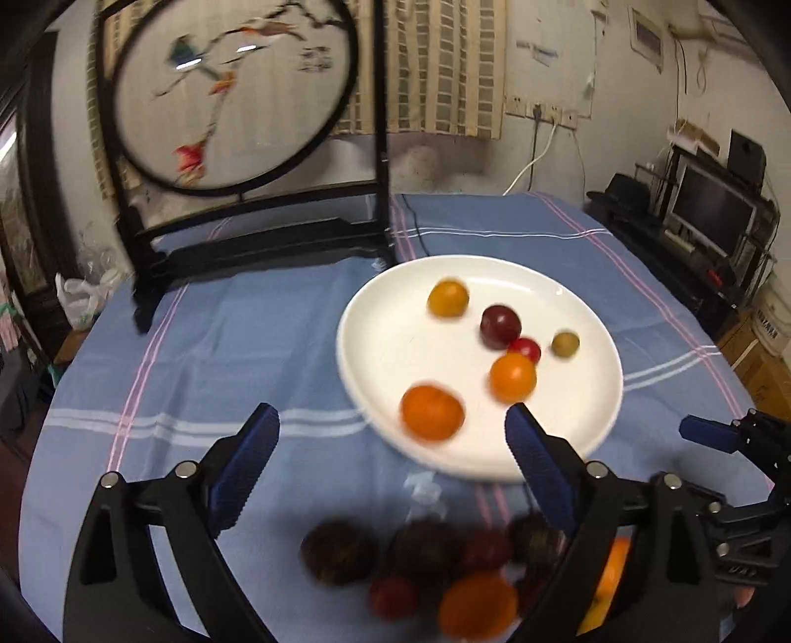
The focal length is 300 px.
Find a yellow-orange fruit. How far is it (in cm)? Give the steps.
Position in the image: (448, 298)
Endpoints: (443, 319), (454, 278)
Span in pixels = √((454 − 443)² + (319 − 278)²) = 42 px
True span ≈ 4.2 cm
Distance = focal length × true span ÷ span in pixels = 300 × 4.2 ÷ 42 = 30.0 cm
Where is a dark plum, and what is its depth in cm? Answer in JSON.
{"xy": [501, 325], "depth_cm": 25.2}
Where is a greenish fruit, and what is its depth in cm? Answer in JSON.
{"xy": [565, 344], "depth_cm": 25.0}
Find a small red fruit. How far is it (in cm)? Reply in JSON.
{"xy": [527, 347], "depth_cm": 23.7}
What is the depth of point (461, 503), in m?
0.174
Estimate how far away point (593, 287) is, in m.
0.356
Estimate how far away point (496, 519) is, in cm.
16.3
